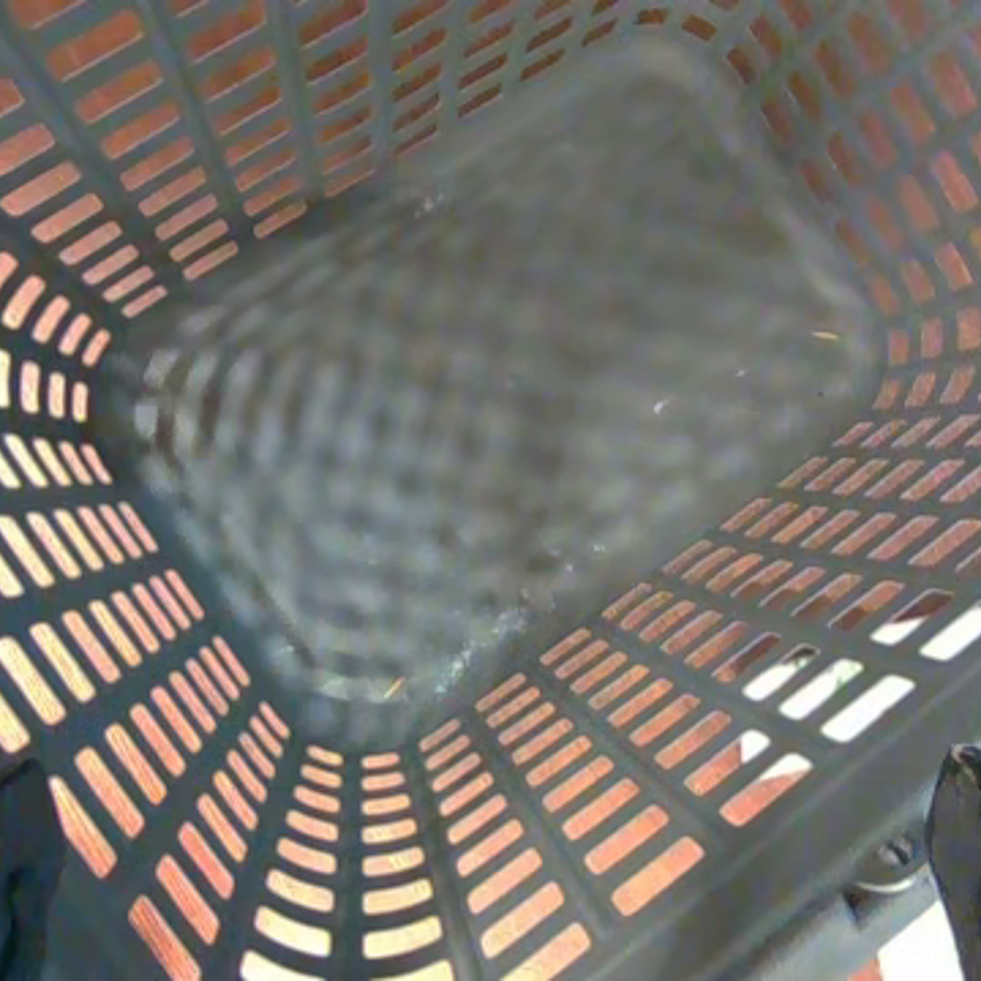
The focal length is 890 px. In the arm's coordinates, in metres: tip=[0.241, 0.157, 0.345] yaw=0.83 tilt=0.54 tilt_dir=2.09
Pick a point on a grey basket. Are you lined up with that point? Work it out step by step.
Grey basket: at (246, 350)
Where the gripper would land: (374, 599)
Error right in the picture ≈ -0.061 m
Error up in the picture ≈ 0.116 m
Picture right, in the arm's axes = (cos(yaw), sin(yaw)) = (cos(0.83), sin(0.83)) = (0.675, 0.738)
Picture up, in the arm's axes = (-sin(yaw), cos(yaw)) = (-0.738, 0.675)
Move = error right × picture right + error up × picture up = -0.061 × (0.675, 0.738) + 0.116 × (-0.738, 0.675) = (-0.127, 0.033) m
Target = tip + move = (0.241, 0.157) + (-0.127, 0.033) = (0.114, 0.190) m
Length of the move = √((-0.127)² + 0.033²) = 0.131 m
Lined up (within 0.02 m)? 0.131 ≥ 0.02, so no
